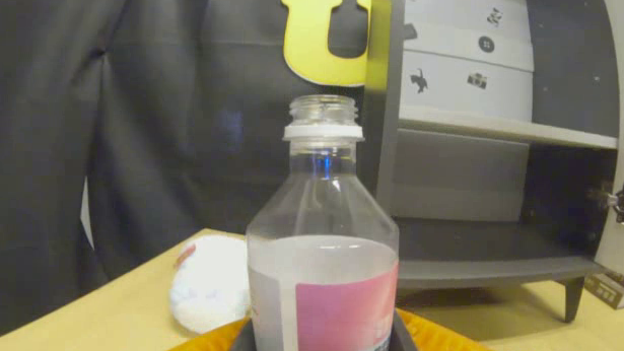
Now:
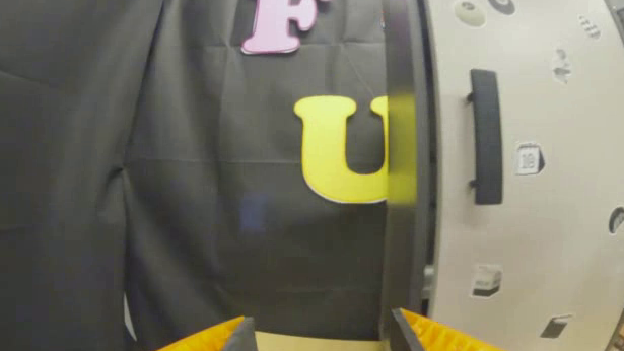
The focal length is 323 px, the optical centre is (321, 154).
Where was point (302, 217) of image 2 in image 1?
[278, 96]
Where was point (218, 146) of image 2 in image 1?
[201, 31]
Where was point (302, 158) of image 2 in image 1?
[285, 41]
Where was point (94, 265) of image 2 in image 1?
[61, 147]
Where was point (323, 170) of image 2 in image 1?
[304, 52]
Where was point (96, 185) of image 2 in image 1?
[76, 67]
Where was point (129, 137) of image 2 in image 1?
[115, 27]
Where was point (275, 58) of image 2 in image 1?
out of view
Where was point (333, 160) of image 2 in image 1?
[315, 44]
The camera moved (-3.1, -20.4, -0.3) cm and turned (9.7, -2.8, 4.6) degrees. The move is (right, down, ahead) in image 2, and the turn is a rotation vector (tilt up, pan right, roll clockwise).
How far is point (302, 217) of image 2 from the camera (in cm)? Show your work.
Match in image 1: (278, 96)
Lens distortion: too large to triangulate
Depth ~ 84.6 cm
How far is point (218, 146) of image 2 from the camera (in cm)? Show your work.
Match in image 1: (201, 31)
Lens distortion: too large to triangulate
Depth ~ 89.7 cm
